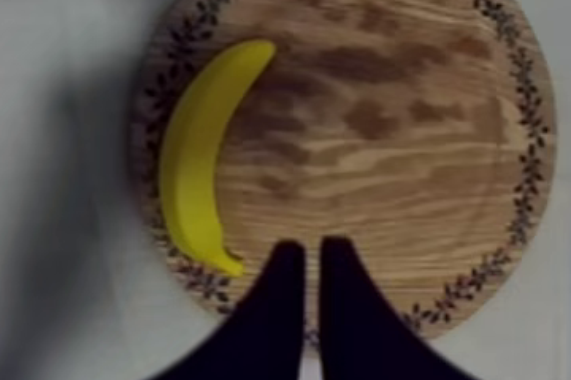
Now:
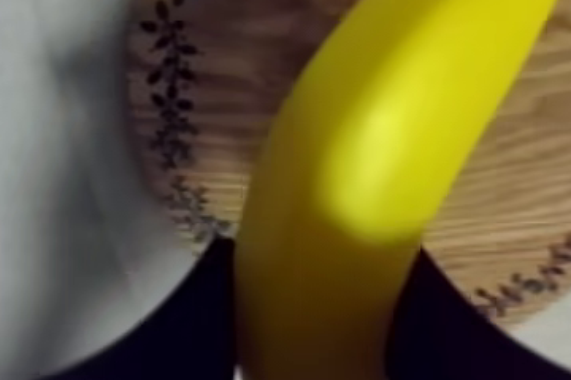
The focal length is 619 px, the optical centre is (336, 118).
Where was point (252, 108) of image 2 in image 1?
[219, 159]
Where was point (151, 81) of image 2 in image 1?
[148, 131]
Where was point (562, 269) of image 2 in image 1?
[454, 304]
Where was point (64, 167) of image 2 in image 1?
[73, 190]
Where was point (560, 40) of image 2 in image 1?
[451, 125]
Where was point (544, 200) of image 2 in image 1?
[438, 248]
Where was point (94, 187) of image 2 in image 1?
[95, 209]
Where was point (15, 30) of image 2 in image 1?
[48, 83]
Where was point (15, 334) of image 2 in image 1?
[13, 325]
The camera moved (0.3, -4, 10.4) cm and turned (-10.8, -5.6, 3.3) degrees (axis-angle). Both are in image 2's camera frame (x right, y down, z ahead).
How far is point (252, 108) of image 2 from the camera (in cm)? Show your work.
In image 1: (219, 159)
Lens distortion: small
Corrected for the turn = (219, 159) rotated by (10.8, 5.6, -3.3) degrees = (280, 47)
Disparity in y = 47 - 108 = -61 px
Pixels from centre = 47 - 118 = -71 px
Depth = (focal length * move down - pixels from centre * move ahead) / disparity = (619 * (-4) - (-71) * 10.4) / (-61) = (-2476 - (-738.4)) / (-61) = -1737.6 / (-61) = 28.5 cm
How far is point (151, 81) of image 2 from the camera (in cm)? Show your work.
In image 1: (148, 131)
Lens distortion: too large to triangulate
Estimated depth: about 26.9 cm
